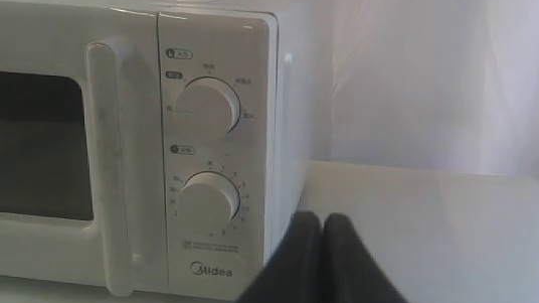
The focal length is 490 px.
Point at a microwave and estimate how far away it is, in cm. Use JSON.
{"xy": [155, 122], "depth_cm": 36.8}
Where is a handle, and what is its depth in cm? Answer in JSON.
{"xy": [106, 56], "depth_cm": 33.7}
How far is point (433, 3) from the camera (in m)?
0.708
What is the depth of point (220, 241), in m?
0.393
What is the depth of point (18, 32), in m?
0.365
